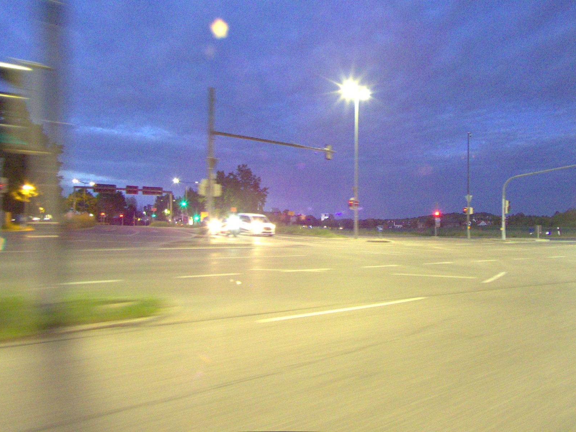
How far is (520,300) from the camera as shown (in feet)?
22.9

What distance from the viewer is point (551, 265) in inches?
527

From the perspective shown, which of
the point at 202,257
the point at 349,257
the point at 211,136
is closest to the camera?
the point at 202,257

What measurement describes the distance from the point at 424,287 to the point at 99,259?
31.8 feet

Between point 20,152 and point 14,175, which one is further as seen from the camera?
point 14,175

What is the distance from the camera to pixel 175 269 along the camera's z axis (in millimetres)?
9560

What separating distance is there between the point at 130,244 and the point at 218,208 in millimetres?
59706

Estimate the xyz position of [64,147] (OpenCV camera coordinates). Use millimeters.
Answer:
(-3198, -943, 5016)

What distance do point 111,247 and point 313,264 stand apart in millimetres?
8817

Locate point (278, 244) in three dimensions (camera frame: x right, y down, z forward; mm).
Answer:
(-533, 1483, 18760)

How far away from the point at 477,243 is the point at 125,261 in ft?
78.0

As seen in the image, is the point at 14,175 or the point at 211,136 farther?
the point at 14,175

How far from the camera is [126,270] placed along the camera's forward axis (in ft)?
30.2

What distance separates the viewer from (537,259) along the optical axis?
51.3 feet

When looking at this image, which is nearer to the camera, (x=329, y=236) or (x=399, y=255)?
(x=399, y=255)

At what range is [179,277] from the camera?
27.2 ft

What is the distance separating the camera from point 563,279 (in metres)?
9.78

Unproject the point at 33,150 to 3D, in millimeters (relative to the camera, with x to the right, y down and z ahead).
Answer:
(-3466, -854, 4773)

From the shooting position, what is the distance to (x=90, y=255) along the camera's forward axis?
39.6 feet

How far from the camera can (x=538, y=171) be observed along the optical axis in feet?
98.9

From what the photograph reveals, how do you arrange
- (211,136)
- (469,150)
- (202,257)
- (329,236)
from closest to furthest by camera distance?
(202,257) < (211,136) < (329,236) < (469,150)

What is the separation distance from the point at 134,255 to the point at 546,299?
39.3 feet

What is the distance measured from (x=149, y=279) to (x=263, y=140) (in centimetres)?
1391
